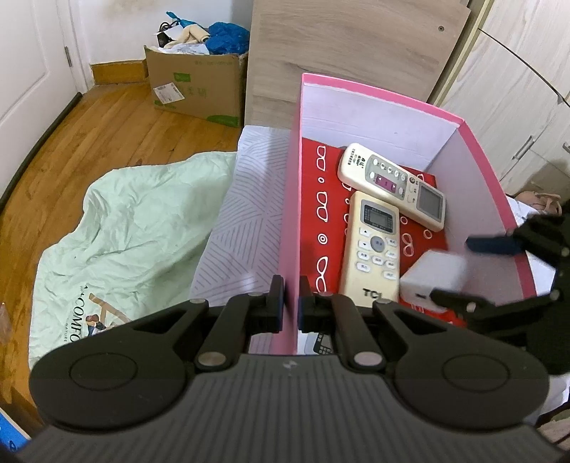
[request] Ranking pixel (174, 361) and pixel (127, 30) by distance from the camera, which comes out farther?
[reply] pixel (127, 30)
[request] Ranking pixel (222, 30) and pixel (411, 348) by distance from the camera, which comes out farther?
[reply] pixel (222, 30)
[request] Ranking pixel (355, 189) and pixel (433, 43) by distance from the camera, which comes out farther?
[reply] pixel (433, 43)
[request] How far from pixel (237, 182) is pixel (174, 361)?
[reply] about 9.6 inches
